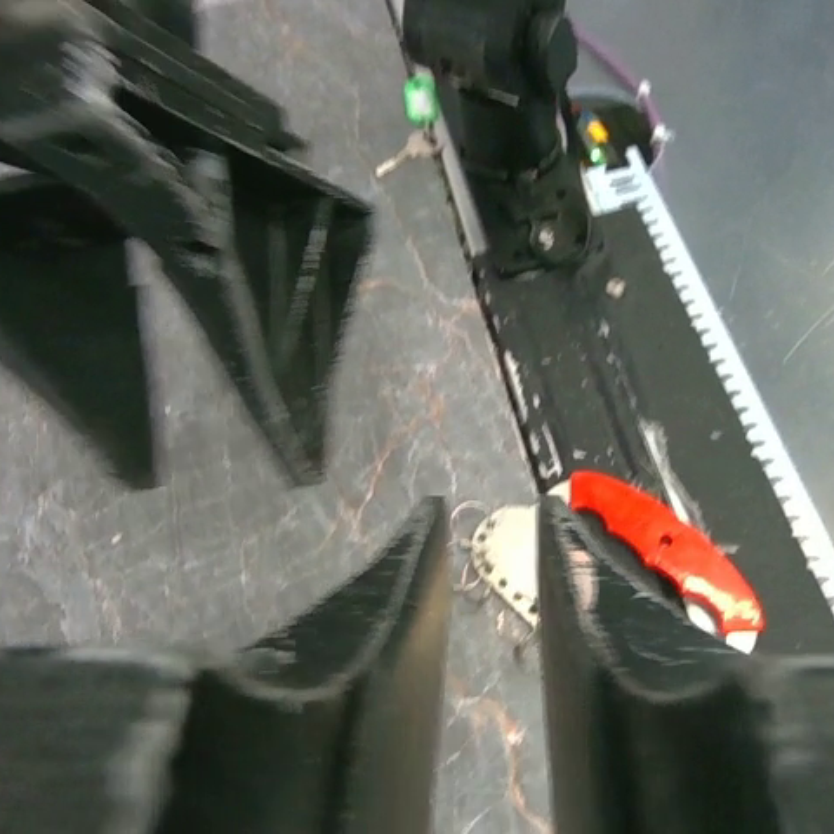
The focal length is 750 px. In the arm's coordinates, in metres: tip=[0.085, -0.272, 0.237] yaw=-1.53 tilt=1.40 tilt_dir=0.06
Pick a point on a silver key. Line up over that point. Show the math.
Silver key: at (419, 148)
Going straight down, the gripper lands at: (551, 699)
Offset right in the picture ≈ -0.074 m
Offset up in the picture ≈ 0.363 m
Picture right, in the arm's axes = (cos(yaw), sin(yaw)) = (cos(-1.53), sin(-1.53)) = (0.041, -0.999)
Picture up, in the arm's axes = (-sin(yaw), cos(yaw)) = (0.999, 0.041)
Move = offset right · picture right + offset up · picture up = -0.074 · (0.041, -0.999) + 0.363 · (0.999, 0.041) = (0.360, 0.089) m
New position = tip + move = (0.085, -0.272) + (0.360, 0.089) = (0.445, -0.183) m
Length of the move = √(0.360² + 0.089²) = 0.371 m
Lined up before moving (within 0.02 m)? 0.371 ≥ 0.02, so no
